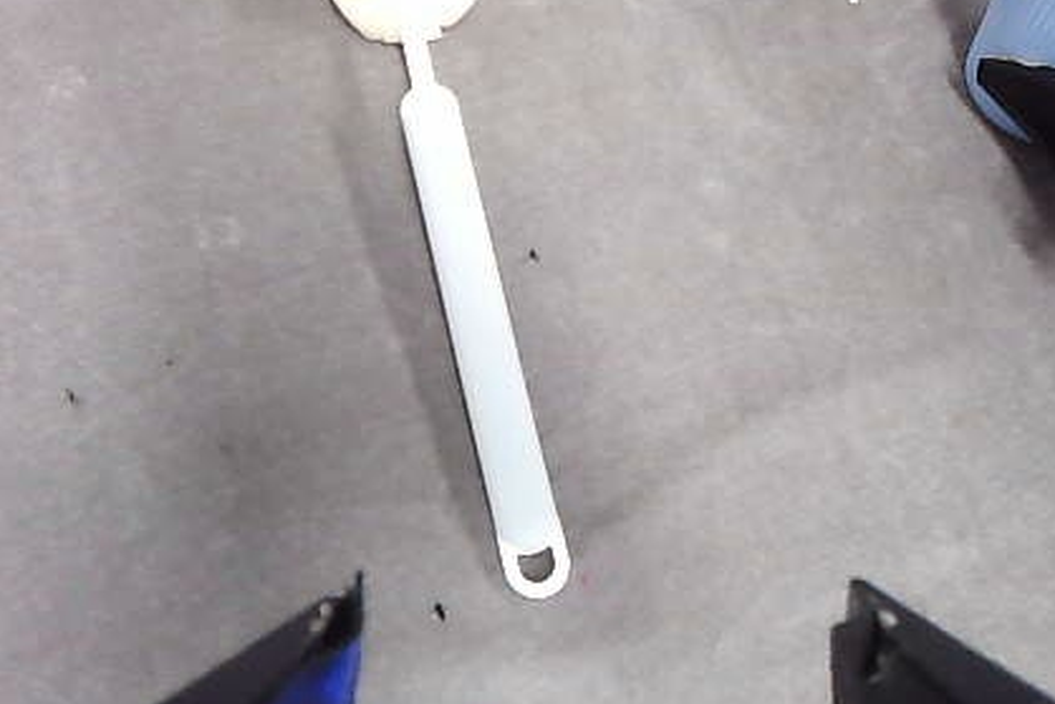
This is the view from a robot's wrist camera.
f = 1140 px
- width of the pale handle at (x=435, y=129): 1.8 centimeters
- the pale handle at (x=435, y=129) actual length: 16.8 centimeters
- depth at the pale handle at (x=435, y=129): 36.3 centimeters
